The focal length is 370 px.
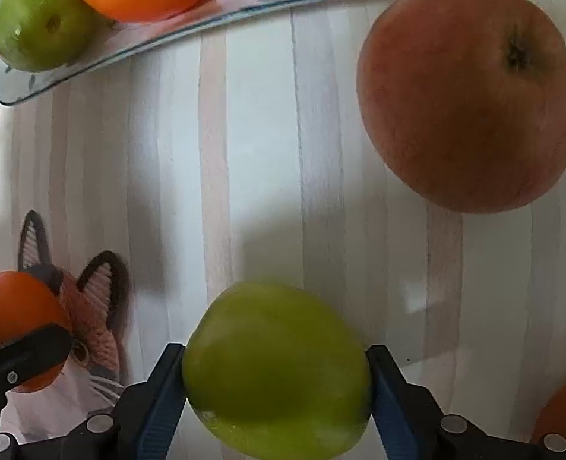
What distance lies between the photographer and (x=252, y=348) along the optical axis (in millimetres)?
92

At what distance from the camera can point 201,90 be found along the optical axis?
14.2cm

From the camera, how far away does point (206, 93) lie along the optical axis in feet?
0.462

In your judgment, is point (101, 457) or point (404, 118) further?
point (404, 118)

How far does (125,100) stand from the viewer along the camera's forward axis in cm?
15.2

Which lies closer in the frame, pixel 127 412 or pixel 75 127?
pixel 127 412

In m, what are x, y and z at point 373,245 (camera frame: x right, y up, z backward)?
(0.032, -0.005, -0.126)

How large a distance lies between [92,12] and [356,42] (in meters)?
0.113

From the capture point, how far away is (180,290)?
0.147 metres

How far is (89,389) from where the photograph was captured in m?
0.168

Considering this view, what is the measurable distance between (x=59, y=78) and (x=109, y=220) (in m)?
0.071

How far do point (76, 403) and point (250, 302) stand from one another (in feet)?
0.501

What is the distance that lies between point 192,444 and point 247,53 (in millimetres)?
176

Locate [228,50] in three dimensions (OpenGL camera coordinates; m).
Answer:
(-0.022, 0.074, -0.138)

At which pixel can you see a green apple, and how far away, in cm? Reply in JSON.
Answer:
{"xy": [274, 379], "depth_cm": 8.9}

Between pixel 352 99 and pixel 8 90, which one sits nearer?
pixel 352 99

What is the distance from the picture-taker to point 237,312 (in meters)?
0.100

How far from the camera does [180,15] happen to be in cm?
12.6
